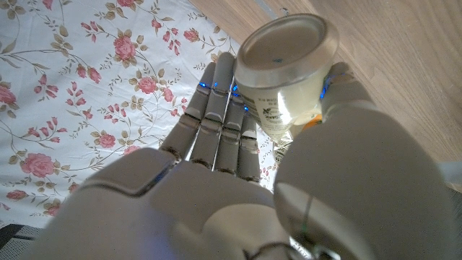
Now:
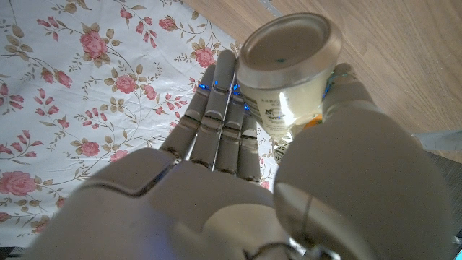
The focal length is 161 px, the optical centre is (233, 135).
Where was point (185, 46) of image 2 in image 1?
[204, 56]
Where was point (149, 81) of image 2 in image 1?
[168, 84]
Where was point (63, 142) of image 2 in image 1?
[85, 132]
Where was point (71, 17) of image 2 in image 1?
[109, 23]
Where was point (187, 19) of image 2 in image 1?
[209, 32]
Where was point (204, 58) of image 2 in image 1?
hidden
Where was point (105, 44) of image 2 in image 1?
[134, 48]
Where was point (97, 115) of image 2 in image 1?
[118, 110]
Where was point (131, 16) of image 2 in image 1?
[160, 26]
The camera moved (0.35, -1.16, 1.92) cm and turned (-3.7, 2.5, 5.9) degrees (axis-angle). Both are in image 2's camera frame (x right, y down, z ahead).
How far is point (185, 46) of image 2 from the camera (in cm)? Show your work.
Same point in image 1: (204, 56)
Lens distortion: small, but non-square pixels can throw off triangulation
Depth by eye ≈ 48.3 cm
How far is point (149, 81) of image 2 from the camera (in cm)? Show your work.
Same point in image 1: (168, 84)
Lens distortion: small
Without the rotation = (168, 84) rotated by (3.7, -2.5, -5.9) degrees = (152, 79)
Parallax in x = 152 - 149 = 3 px, too small to triangulate
Depth by eye ≈ 48.4 cm
